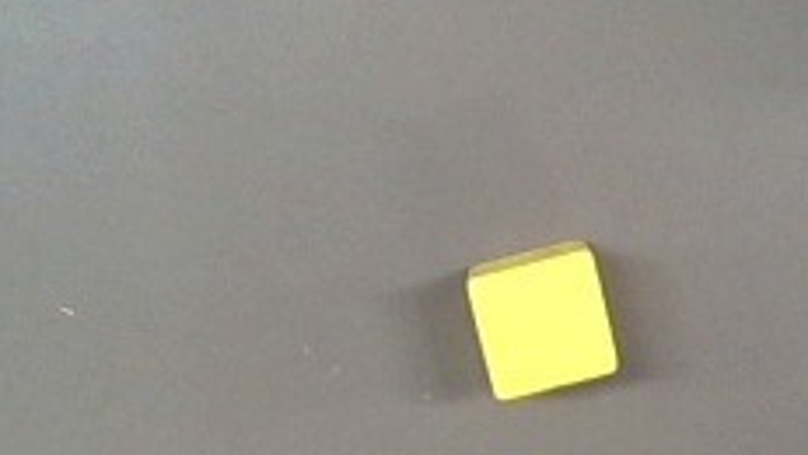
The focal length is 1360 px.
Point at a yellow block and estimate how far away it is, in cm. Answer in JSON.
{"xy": [540, 302], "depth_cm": 51.8}
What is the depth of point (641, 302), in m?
0.57
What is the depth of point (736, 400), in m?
0.58
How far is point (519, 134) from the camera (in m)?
0.56
